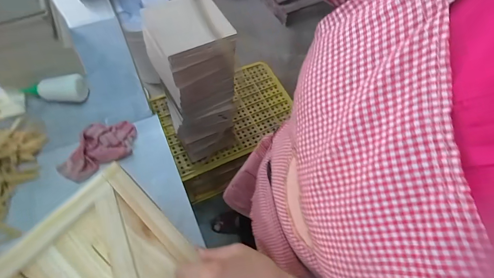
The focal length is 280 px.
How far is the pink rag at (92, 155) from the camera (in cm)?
64.5
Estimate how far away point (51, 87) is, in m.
0.680
